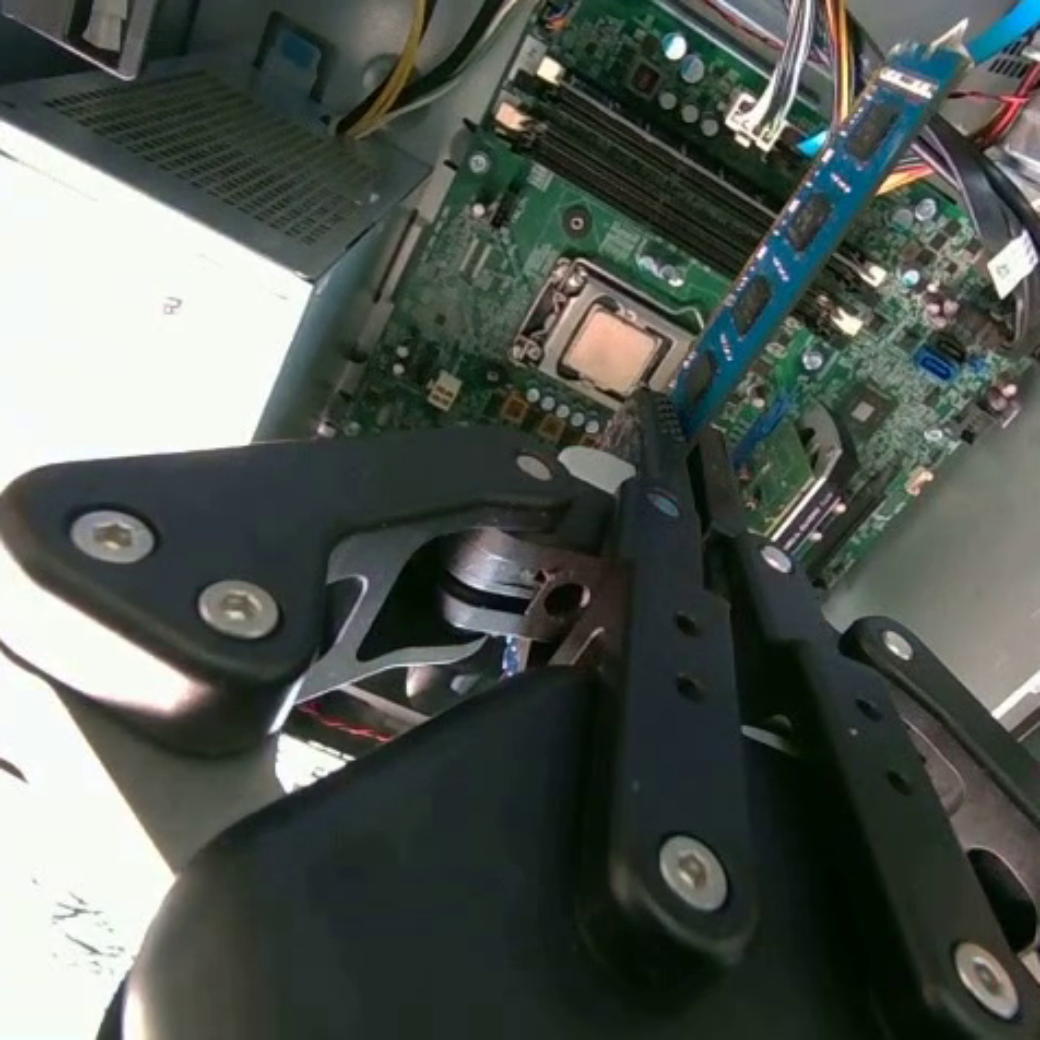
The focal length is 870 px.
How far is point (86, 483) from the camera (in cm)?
7.8
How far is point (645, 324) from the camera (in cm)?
35.6
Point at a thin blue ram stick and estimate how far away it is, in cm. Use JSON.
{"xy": [848, 171], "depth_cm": 15.2}
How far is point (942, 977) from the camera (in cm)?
6.5
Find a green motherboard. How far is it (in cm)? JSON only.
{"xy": [604, 210], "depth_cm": 33.8}
